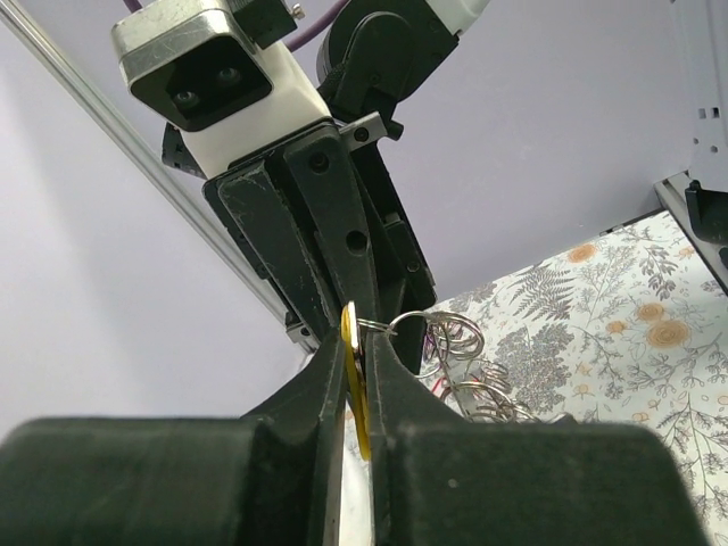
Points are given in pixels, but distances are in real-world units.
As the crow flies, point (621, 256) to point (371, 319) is 55.5 cm.
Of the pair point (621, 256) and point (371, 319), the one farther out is point (621, 256).
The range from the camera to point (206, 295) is 85.5 cm.
